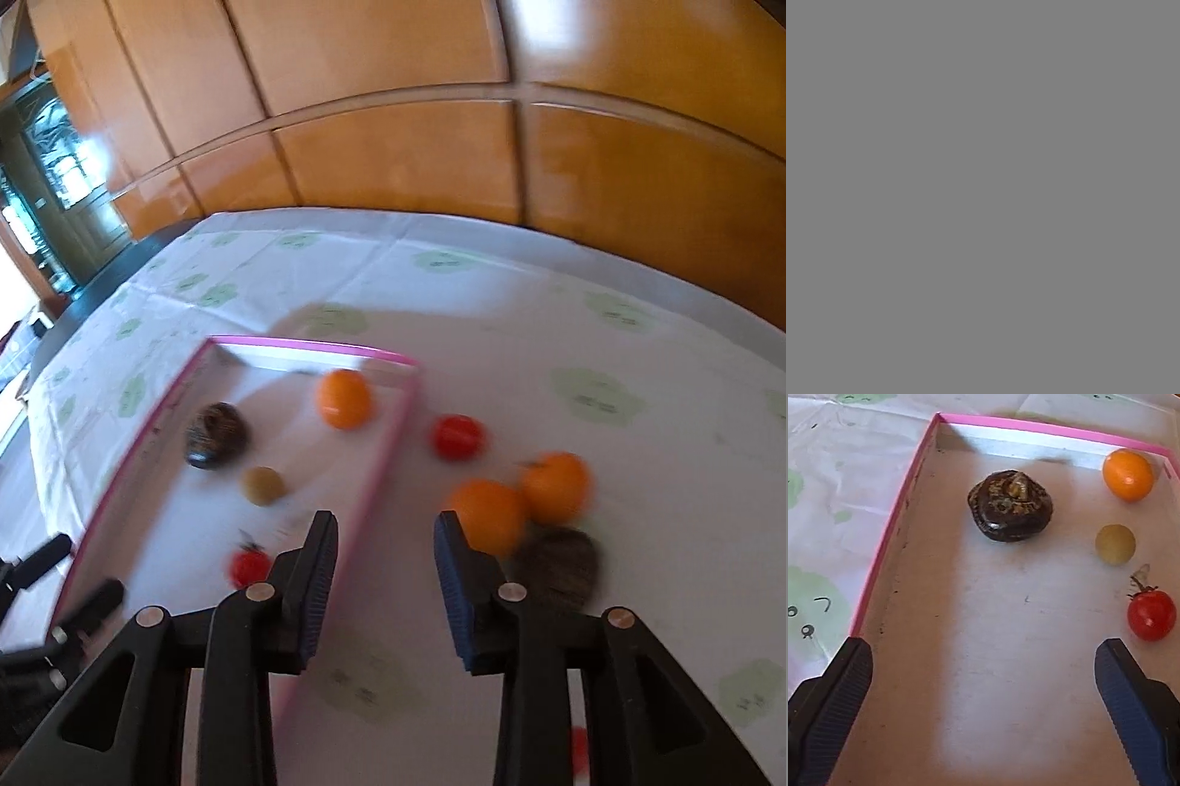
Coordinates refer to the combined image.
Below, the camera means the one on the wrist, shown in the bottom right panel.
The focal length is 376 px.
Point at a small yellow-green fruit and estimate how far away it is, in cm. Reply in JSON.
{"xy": [1115, 545], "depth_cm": 20.0}
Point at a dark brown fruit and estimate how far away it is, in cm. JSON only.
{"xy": [1010, 507], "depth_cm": 20.4}
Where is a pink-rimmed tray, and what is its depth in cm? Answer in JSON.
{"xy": [894, 519], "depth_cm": 18.9}
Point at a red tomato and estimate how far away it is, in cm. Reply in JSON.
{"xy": [1152, 613], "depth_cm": 16.6}
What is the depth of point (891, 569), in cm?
18.7
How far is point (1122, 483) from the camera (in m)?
0.241
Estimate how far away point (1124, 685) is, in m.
0.088
